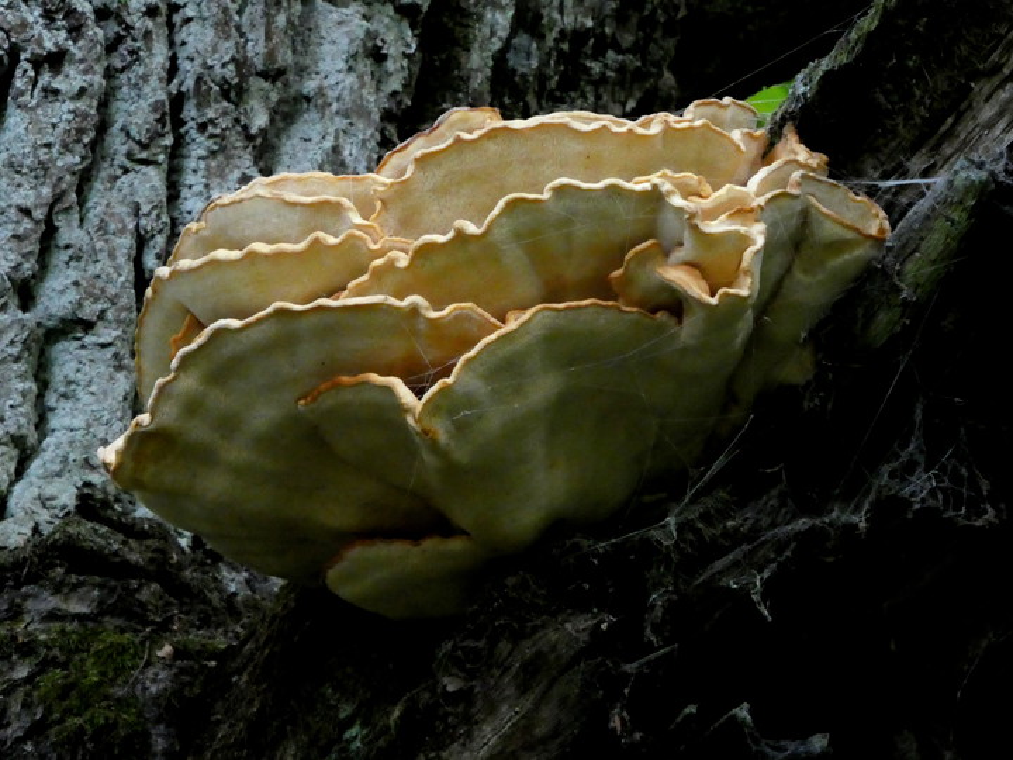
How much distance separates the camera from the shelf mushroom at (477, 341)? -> 69.1 centimeters.
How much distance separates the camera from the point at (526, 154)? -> 72.5 centimeters.
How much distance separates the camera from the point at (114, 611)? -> 89.3 centimeters.
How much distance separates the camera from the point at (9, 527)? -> 93.1 centimeters.
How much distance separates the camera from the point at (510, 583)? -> 72.9 centimeters.
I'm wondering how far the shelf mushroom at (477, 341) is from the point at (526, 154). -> 8.9 centimeters.
